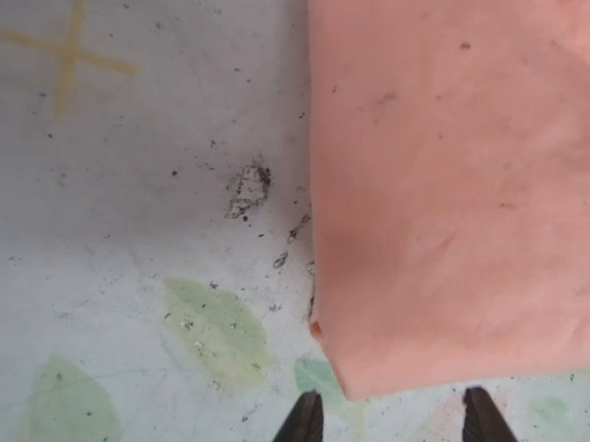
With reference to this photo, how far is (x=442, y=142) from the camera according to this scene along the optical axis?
11.6cm

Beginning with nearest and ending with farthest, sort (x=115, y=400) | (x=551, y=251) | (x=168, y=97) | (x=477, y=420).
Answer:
(x=477, y=420) < (x=551, y=251) < (x=168, y=97) < (x=115, y=400)

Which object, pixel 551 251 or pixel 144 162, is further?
pixel 144 162

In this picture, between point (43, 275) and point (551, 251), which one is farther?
point (43, 275)

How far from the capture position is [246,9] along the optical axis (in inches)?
5.12

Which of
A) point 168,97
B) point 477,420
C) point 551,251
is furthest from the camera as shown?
point 168,97

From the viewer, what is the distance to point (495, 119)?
4.47 inches

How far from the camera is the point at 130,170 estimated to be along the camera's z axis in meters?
0.141

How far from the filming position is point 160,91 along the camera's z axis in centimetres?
13.6

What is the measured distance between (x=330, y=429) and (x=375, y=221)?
0.082 meters

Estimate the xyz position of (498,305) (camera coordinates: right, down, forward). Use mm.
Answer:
(61, 24, 121)

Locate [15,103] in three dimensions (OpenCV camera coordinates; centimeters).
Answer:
(-7.4, -3.1, 13.6)

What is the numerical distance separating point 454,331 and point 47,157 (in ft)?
0.414

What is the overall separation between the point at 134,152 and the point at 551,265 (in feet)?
0.422

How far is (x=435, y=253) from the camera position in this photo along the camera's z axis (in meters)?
0.122

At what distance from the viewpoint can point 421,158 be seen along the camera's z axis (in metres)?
0.118

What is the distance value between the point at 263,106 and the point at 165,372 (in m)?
0.086

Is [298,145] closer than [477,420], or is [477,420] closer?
[477,420]

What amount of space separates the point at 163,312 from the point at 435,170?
3.73 inches

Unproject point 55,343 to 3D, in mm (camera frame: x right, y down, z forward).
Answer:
(-68, 33, 153)

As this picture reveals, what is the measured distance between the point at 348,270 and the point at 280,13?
0.076 metres

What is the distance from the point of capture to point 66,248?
5.75 inches

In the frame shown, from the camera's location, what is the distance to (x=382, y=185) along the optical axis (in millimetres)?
121
